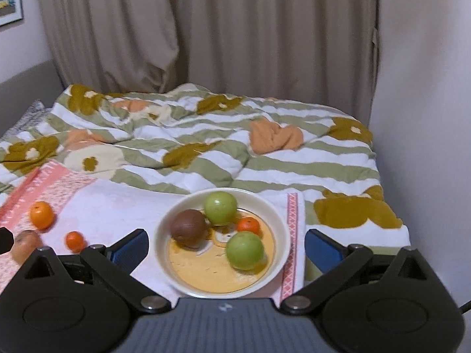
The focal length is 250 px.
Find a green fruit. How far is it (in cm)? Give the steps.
Location: (244, 250)
Edge pixels: (227, 257), (263, 244)
Span in pixels = √((263 − 227)² + (257 − 244)²) = 38 px
Real span ≈ 5.0 cm
Depth = focal length × real span / span in pixels = 250 × 5.0 / 38 = 32.9 cm
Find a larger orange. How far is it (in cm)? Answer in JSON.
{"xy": [41, 215], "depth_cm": 38.0}
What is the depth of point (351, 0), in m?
0.918
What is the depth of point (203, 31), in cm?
122.1
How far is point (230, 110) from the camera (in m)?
1.174
